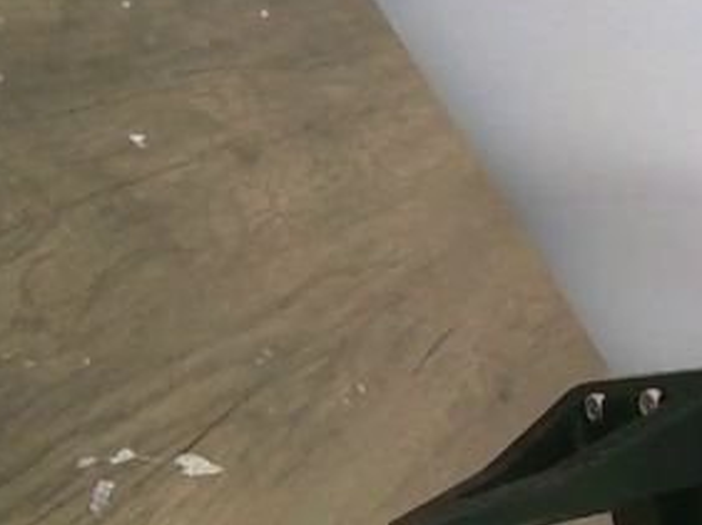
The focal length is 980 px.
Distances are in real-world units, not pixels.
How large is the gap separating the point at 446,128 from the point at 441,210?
0.09 meters

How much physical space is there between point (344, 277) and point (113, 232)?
0.15 metres

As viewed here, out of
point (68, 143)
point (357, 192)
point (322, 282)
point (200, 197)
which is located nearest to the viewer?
point (68, 143)

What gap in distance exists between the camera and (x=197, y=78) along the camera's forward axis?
548 millimetres

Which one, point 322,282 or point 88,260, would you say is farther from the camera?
point 322,282

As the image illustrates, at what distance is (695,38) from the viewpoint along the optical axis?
27.99 inches

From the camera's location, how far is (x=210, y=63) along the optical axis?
56.2 centimetres

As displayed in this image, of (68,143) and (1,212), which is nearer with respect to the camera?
(1,212)

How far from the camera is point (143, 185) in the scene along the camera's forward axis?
0.48m

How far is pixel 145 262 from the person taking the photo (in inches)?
17.83

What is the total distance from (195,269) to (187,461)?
100mm

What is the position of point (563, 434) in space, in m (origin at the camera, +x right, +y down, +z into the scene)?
(0.051, 0.041, 0.226)

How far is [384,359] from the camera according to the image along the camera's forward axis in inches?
21.55

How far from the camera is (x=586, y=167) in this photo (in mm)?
775

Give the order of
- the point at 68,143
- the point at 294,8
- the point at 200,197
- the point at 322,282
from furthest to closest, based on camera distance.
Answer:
the point at 294,8 → the point at 322,282 → the point at 200,197 → the point at 68,143

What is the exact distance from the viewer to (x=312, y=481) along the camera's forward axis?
461mm

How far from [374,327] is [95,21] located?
0.695 feet

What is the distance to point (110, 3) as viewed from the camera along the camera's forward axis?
523mm

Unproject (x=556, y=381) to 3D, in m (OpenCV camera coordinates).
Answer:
(0.147, 0.085, 0.686)

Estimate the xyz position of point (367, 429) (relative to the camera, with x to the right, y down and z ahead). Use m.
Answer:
(0.009, 0.087, 0.508)

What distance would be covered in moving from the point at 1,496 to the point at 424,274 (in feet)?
1.09

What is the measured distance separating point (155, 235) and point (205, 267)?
0.095 ft

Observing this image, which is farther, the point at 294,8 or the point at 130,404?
the point at 294,8
